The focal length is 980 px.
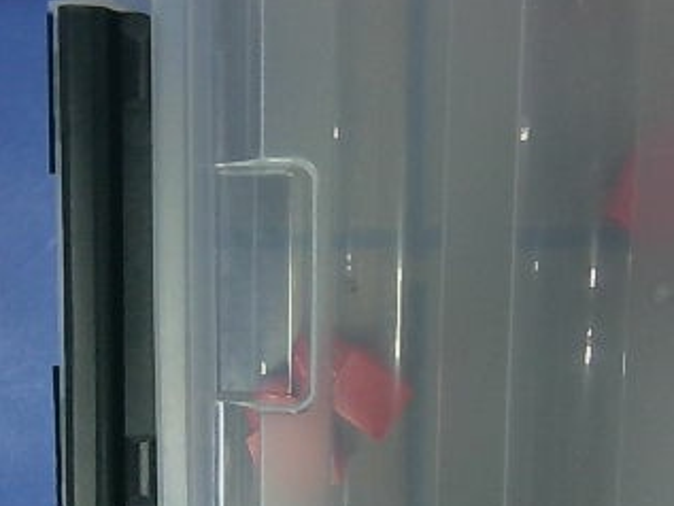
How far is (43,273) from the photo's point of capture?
19.67 inches

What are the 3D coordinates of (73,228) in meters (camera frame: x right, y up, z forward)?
(-0.070, 0.006, 0.262)

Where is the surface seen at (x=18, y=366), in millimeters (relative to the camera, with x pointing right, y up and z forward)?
(-166, -59, 503)

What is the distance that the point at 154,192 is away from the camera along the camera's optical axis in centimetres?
26.8

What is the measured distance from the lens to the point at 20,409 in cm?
50.5

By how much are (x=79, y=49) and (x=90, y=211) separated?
43 mm

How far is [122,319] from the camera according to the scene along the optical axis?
0.871 ft

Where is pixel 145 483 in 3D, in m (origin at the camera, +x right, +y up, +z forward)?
(-0.054, -0.065, 0.272)

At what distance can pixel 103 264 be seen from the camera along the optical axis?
0.261m

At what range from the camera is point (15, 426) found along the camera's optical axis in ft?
1.658

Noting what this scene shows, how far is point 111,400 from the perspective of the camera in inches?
10.37

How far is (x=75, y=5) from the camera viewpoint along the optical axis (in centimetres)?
26.9

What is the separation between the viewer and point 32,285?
1.641ft
